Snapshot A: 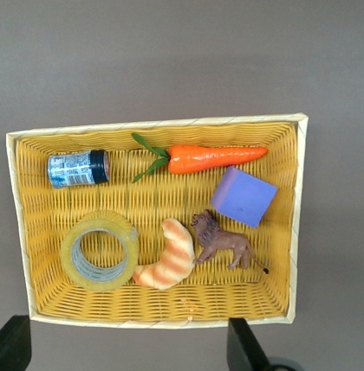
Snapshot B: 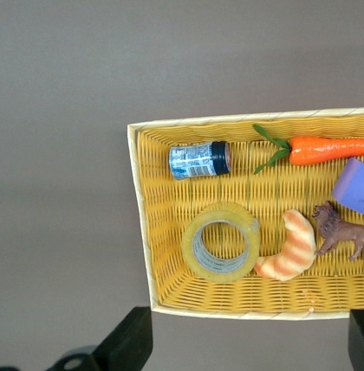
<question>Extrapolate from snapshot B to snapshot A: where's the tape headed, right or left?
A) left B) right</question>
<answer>A</answer>
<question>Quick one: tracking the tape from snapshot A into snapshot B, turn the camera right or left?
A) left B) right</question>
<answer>B</answer>
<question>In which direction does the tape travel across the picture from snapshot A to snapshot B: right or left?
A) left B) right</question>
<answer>B</answer>
